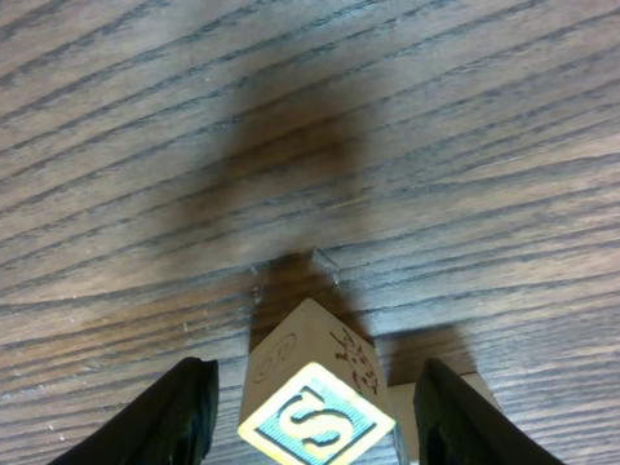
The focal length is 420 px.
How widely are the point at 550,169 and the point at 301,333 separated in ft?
0.267

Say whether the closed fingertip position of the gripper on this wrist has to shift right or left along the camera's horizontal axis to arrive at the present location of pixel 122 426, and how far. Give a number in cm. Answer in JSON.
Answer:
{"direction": "left", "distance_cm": 2.6}

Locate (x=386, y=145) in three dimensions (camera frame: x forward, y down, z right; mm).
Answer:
(112, -23, 20)

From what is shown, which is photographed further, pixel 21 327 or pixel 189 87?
pixel 21 327

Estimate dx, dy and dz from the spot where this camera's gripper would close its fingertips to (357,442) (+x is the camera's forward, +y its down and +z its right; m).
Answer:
(0.013, 0.020, 0.015)

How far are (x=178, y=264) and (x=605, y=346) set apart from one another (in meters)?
0.136

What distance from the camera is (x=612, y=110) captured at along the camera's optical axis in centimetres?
11.0

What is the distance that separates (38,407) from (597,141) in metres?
0.190

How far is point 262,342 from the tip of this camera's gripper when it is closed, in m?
0.036

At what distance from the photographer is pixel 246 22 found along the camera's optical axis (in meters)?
0.101

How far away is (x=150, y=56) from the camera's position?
10.3cm

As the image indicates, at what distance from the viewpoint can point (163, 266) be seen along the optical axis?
12.2 centimetres

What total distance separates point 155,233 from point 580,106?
0.119 meters

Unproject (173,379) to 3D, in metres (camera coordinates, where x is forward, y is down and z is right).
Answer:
(0.078, 0.028, -0.026)

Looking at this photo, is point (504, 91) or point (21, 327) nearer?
point (504, 91)

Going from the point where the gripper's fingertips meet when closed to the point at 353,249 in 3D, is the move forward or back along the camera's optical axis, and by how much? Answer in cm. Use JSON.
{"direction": "forward", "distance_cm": 2.6}

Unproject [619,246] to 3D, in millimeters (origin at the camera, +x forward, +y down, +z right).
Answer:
(123, 4, 90)

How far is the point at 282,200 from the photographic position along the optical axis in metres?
0.116

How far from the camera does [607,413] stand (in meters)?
0.144

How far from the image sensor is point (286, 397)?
0.104 m

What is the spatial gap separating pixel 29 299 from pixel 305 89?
10.3 cm

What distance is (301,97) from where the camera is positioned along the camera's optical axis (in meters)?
0.107

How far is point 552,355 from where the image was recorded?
0.444 feet

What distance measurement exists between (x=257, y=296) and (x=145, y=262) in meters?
0.034
